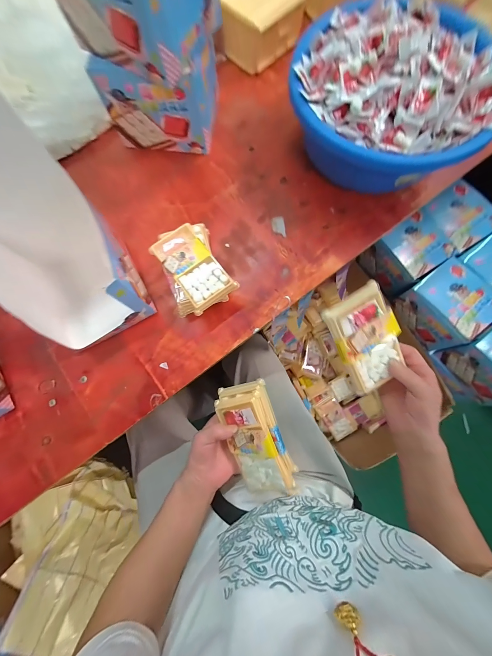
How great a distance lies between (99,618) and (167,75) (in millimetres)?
687

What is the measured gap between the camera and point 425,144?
0.367m

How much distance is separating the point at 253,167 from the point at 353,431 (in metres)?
0.776

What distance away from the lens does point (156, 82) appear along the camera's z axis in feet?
1.205

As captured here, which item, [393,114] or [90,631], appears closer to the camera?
[90,631]

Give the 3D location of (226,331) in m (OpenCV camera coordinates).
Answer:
(-0.033, 0.005, 0.422)

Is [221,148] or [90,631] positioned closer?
[90,631]

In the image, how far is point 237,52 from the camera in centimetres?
51.1

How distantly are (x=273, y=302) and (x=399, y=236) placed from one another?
16.68 inches

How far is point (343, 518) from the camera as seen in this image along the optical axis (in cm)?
26.5

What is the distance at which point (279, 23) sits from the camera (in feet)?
1.592

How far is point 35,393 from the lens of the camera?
405mm

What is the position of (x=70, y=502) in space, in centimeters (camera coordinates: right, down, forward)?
(-53.3, 53.1, 76.6)

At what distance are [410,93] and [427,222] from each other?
0.361 metres

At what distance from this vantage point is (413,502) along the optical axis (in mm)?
345

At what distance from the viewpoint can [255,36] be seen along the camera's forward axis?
1.539ft

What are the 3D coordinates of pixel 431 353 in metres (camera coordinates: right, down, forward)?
(0.508, 0.070, 0.691)

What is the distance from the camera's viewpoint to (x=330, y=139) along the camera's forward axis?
367 millimetres

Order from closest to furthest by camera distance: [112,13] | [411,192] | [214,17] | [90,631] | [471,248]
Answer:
[90,631]
[112,13]
[214,17]
[411,192]
[471,248]

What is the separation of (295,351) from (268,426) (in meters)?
0.500

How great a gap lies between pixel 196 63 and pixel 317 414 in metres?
0.858

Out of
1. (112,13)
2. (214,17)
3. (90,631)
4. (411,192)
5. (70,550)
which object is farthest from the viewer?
(70,550)

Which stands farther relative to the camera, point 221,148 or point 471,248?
point 471,248
